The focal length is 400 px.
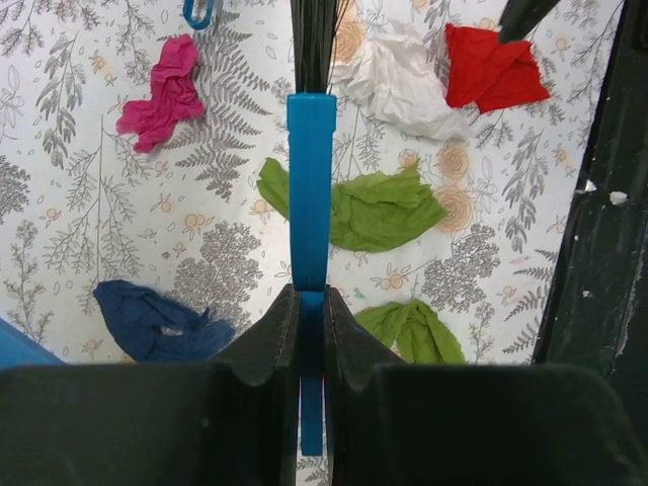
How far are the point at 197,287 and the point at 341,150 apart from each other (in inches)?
6.72

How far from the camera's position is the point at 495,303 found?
355 mm

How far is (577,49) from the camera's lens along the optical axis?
34.3 cm

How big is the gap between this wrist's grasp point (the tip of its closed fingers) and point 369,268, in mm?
204

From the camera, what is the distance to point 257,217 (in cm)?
34.1

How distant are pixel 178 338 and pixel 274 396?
11.57 inches

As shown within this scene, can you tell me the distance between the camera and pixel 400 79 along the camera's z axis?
0.315 metres

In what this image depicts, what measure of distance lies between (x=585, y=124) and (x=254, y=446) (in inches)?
15.99

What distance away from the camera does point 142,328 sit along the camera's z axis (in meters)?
0.327

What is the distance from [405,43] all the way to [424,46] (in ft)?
0.143

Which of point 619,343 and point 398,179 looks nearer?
point 398,179

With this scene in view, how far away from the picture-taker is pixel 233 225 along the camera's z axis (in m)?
0.341

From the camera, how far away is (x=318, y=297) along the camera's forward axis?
0.330 ft

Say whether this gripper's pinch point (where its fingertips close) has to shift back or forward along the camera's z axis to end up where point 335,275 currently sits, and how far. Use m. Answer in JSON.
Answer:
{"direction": "forward", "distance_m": 0.197}

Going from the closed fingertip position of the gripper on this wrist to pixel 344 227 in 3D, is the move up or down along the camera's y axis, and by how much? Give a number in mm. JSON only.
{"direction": "up", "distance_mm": 34}

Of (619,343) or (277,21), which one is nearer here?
(277,21)

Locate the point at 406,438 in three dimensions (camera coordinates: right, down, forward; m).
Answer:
(0.008, 0.017, 0.034)

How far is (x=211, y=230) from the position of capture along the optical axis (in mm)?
340

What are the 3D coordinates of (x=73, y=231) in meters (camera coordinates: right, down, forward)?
(-0.207, -0.013, 0.335)

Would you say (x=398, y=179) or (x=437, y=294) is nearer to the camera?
(x=398, y=179)

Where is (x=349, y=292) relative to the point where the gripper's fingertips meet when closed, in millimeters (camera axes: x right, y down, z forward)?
(31, 22, 199)

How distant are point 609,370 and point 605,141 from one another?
8.25 inches

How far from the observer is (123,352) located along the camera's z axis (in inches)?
13.56

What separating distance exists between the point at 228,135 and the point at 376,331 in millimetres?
208

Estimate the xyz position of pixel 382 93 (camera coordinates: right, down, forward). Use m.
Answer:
(0.053, -0.124, 0.320)
